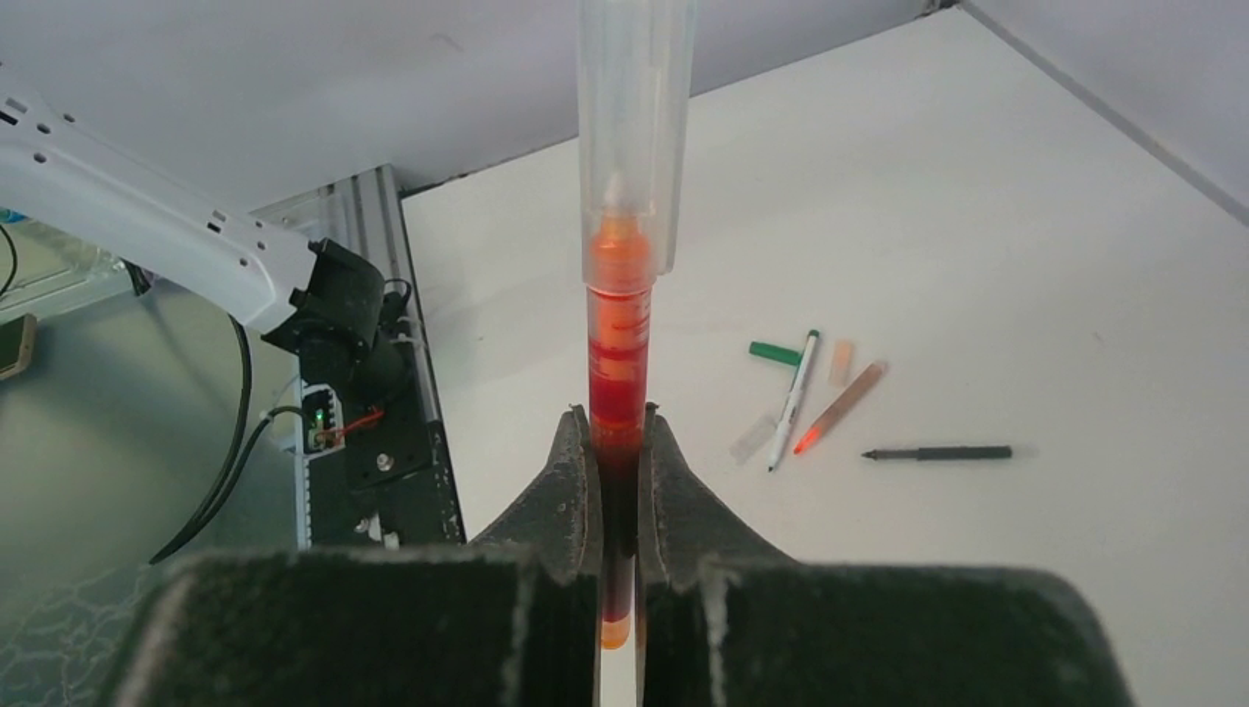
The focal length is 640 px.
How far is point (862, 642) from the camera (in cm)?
3.2
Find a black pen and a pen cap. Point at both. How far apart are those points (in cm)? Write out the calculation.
Black pen: pixel (930, 452), depth: about 47.0 cm
Pen cap: pixel (635, 36), depth: about 7.3 cm
Offset across the image: about 24.8 cm
Depth offset = 47.0 - 7.3 = 39.7 cm
Straight-line distance = sqrt(offset across the image^2 + depth offset^2) = sqrt(24.8^2 + 39.7^2) = 46.8 cm
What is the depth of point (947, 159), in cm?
63.4
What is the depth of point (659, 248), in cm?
9.2
